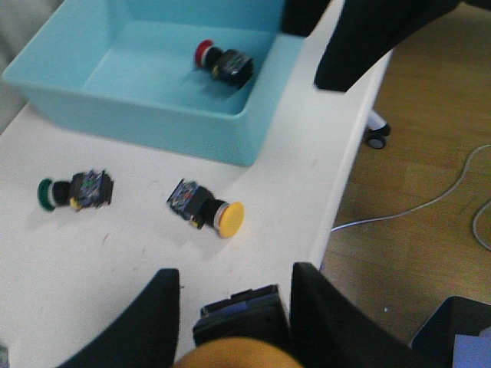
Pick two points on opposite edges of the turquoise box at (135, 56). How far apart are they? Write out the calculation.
Actual size ≈ 30.5 cm
Edges: (36, 36), (284, 87)
Size in the image = √((284 - 36)² + (87 - 36)²) = 253 px
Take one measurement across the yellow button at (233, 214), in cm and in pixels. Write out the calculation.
Actual size ≈ 3.6 cm
Edges: (223, 236), (240, 202)
Size in the image = √((240 - 223)² + (236 - 202)²) = 38 px
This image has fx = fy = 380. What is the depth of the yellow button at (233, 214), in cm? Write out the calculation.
Depth = focal length · actual size / size in the image = 380 · 3.6 / 38 = 36.0 cm
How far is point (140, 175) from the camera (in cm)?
44.6
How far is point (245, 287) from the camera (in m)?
0.359
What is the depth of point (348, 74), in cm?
17.0
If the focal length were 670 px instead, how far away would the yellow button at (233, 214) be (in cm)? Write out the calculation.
Depth = focal length · actual size / size in the image = 670 · 3.6 / 38 = 63.5 cm
